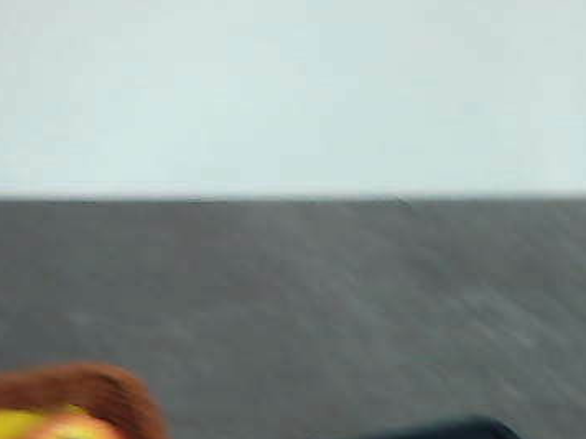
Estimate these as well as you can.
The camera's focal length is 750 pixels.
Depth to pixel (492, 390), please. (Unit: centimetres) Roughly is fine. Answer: 64
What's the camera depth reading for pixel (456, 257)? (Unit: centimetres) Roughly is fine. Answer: 84
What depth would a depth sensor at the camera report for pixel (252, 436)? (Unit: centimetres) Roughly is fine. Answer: 53
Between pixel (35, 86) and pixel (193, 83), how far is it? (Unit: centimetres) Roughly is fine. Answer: 15
